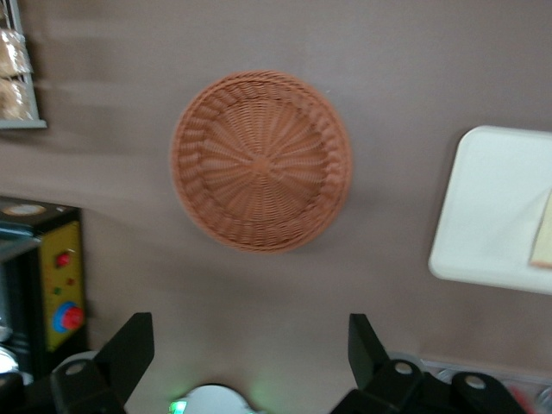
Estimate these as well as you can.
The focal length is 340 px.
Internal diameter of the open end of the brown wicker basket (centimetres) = 27
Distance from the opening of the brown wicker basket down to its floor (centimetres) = 5
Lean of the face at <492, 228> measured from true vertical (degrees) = 90
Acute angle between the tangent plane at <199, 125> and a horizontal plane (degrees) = 55
